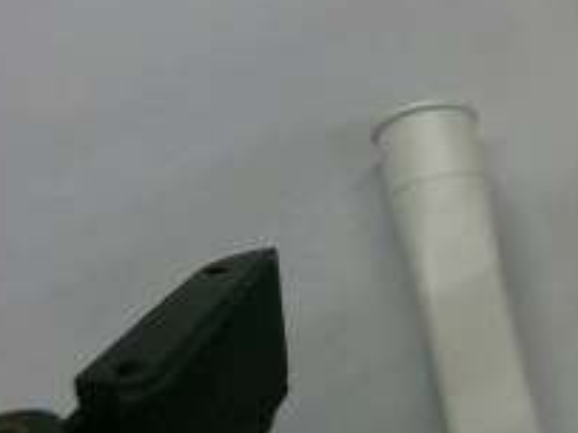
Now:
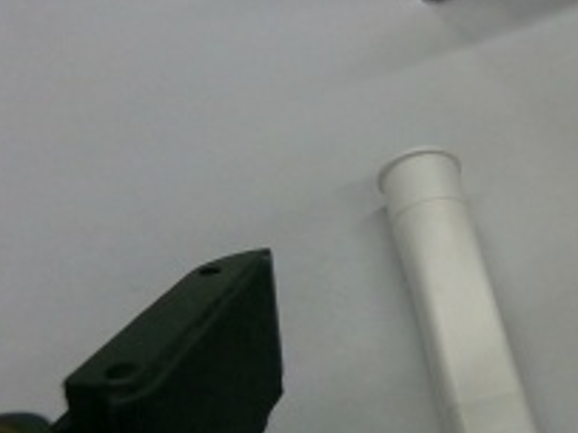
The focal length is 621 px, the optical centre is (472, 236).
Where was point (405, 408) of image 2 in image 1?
[409, 423]
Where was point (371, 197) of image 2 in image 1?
[367, 150]
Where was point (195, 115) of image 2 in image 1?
[148, 37]
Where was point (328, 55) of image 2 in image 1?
out of view
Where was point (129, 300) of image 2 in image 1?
[91, 294]
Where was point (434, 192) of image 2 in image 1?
[440, 167]
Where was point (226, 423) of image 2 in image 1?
on the gripper
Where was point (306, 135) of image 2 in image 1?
[287, 61]
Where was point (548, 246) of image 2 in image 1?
out of view
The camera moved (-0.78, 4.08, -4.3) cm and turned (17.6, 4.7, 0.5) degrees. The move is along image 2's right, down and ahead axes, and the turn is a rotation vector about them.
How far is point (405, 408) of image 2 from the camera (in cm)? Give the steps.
Match in image 1: (409, 423)
Lens distortion: small
With the camera's turn undone = (409, 423) rotated by (-17.6, -4.7, -0.5) degrees = (345, 666)
Shift in y = 666 - 408 = 258 px
Pixels from centre = 666 - 236 = 430 px
Depth = (focal length · move down - pixels from centre · move ahead) / shift = (621 · 4.08 - 430 · (-4.3)) / 258 = (2533.68 - (-1849)) / 258 = 4382.68 / 258 = 17.0 cm
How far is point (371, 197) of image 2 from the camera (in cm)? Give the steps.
Match in image 1: (367, 150)
Lens distortion: small
With the camera's turn undone = (367, 150) rotated by (-17.6, -4.7, -0.5) degrees = (313, 344)
Shift in y = 344 - 197 = 147 px
Pixels from centre = 344 - 236 = 108 px
Depth = (focal length · move down - pixels from centre · move ahead) / shift = (621 · 4.08 - 108 · (-4.3)) / 147 = (2533.68 - (-464.4)) / 147 = 2998.08 / 147 = 20.4 cm
